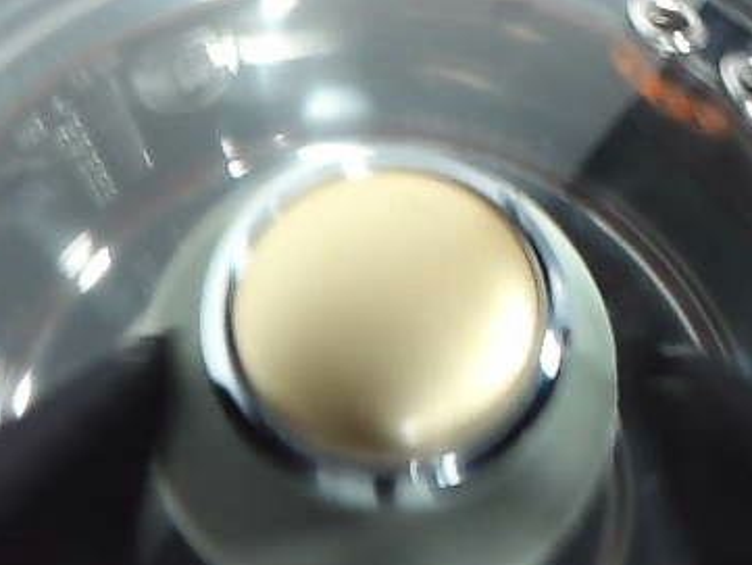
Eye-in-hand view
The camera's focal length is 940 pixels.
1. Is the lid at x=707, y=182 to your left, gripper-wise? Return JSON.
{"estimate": false}
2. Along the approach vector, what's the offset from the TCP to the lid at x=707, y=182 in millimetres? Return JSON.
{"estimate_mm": 88}
